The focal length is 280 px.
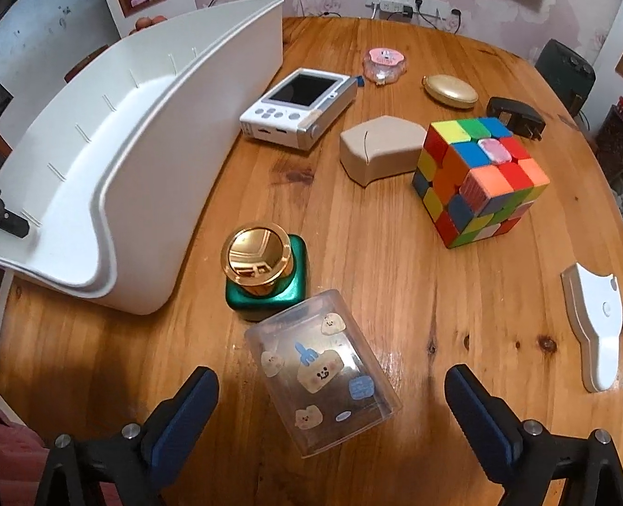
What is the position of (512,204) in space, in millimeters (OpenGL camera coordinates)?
(107, 30, -126)

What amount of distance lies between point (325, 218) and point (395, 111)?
0.135 metres

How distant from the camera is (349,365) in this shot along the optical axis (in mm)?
107

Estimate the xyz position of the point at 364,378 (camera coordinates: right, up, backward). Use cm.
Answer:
(2.1, -5.0, -10.5)

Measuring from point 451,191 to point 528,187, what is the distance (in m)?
0.044

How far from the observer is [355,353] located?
0.110 meters

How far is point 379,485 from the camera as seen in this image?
103mm

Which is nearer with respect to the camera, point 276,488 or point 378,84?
point 276,488

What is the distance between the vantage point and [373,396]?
0.331 feet

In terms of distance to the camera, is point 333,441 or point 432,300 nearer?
point 333,441

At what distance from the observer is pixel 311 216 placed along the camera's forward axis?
0.176 meters

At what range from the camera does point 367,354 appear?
11.1 centimetres

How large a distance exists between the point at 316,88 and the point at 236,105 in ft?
0.218

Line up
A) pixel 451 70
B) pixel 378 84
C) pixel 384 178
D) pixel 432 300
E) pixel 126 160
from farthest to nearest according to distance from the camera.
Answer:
pixel 451 70 > pixel 378 84 > pixel 384 178 > pixel 432 300 > pixel 126 160

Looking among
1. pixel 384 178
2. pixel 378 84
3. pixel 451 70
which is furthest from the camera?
pixel 451 70

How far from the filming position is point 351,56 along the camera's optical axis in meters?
0.286

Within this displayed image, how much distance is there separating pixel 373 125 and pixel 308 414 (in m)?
0.178

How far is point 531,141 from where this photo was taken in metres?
0.211

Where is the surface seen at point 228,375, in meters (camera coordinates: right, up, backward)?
(-0.045, -0.063, -0.136)

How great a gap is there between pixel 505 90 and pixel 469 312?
1.041ft

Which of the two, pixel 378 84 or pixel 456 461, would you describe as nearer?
pixel 456 461

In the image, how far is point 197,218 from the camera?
0.174 meters

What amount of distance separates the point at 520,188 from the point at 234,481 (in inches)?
8.36
